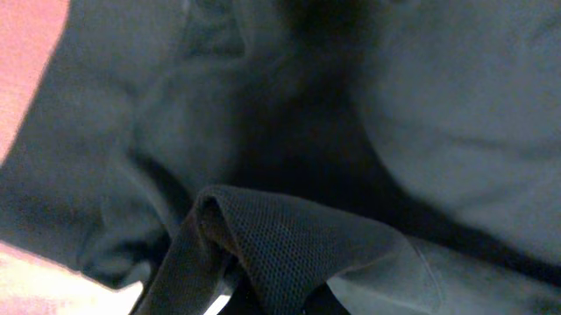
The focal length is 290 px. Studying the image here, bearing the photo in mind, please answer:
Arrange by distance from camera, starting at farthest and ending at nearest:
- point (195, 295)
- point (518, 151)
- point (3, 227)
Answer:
point (518, 151) → point (3, 227) → point (195, 295)

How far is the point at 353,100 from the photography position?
200mm

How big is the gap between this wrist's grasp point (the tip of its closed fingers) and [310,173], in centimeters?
10.5

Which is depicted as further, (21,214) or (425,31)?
(425,31)

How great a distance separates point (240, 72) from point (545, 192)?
0.780ft

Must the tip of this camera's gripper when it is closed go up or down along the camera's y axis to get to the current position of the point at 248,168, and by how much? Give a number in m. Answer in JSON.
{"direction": "up", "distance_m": 0.027}

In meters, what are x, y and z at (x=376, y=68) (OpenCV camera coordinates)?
(0.066, -0.063, 0.201)

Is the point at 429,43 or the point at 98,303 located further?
the point at 429,43

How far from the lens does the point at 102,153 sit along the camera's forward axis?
0.18m

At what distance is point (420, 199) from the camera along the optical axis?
0.660 ft

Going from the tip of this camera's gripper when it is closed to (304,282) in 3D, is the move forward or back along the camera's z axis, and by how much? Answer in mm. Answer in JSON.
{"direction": "back", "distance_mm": 27}

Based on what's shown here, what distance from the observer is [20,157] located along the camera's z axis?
175mm

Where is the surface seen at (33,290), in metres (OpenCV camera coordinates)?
(-0.156, 0.083, 0.177)

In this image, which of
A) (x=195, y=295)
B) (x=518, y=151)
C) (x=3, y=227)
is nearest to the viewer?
(x=195, y=295)

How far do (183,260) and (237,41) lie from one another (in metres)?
0.14

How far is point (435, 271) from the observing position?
0.664 ft

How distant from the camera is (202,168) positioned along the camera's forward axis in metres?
0.19

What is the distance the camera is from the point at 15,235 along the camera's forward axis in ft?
0.57

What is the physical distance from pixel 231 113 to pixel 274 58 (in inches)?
1.87

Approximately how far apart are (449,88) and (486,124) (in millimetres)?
38

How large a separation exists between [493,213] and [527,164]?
0.144ft

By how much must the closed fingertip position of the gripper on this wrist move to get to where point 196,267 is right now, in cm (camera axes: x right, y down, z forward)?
(-3.4, 1.1, 2.0)

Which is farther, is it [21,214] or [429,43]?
[429,43]

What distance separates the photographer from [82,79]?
17.8cm

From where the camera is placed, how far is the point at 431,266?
201 millimetres

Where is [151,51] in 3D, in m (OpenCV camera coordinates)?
(-0.085, -0.069, 0.183)

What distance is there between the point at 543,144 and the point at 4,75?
1.195 ft
